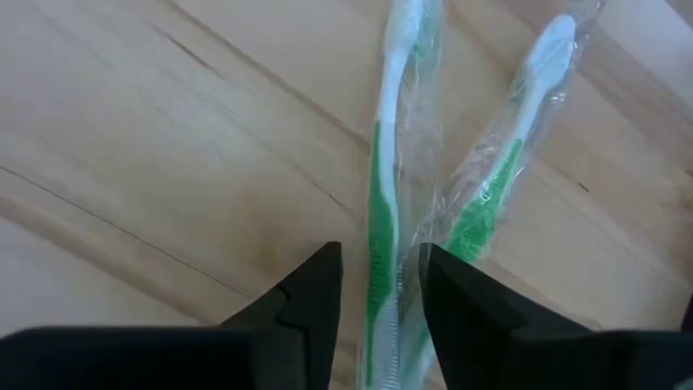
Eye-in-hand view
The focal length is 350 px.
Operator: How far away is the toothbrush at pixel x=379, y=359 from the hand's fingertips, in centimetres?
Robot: About 3.1cm.
